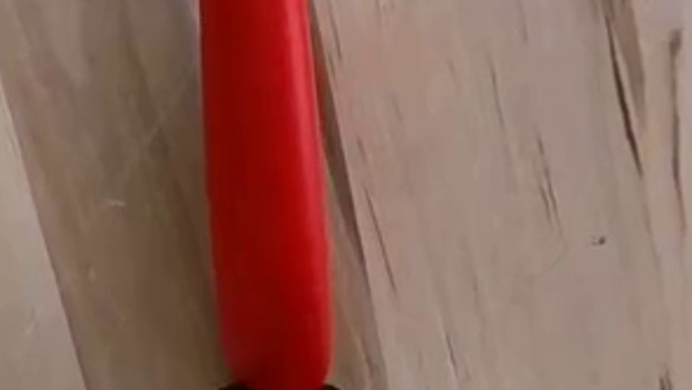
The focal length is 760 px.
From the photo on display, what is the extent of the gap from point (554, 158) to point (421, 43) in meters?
0.02

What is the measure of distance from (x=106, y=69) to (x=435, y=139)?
0.04 m

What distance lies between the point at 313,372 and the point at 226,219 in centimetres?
2.3

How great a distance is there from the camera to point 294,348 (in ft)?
0.30

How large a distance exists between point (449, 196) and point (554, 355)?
0.03m

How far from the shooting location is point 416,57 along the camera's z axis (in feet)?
0.33

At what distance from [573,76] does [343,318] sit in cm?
4.1

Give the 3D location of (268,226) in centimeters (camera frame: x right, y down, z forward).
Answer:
(-0.9, 0.4, 9.0)

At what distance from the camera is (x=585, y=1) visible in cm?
10.0

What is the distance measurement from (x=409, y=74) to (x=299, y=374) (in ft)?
0.13

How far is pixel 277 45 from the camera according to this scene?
0.09 m

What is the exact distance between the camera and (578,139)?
0.10m

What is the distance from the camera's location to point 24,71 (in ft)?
0.32

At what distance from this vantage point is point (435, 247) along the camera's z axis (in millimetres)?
103

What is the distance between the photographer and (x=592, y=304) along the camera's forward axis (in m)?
0.10

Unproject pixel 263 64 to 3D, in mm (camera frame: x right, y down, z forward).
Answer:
(-9, -14, 87)

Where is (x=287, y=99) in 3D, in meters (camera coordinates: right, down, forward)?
(-0.007, -0.011, 0.089)

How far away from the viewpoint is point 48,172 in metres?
0.10
